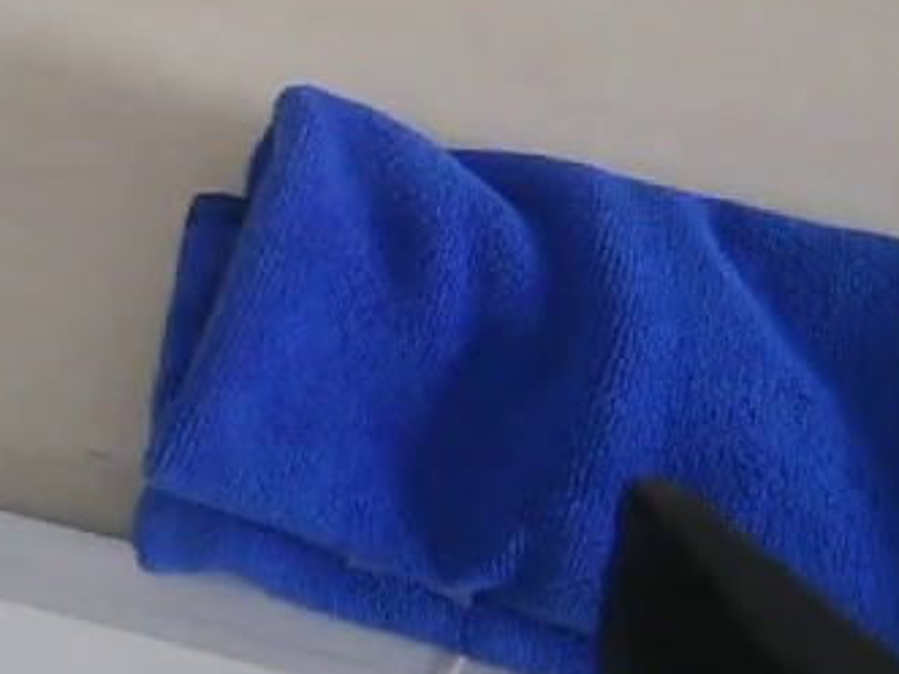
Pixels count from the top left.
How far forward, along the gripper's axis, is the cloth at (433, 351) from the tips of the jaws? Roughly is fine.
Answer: 9 cm
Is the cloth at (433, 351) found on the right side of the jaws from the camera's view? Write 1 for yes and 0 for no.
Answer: 1
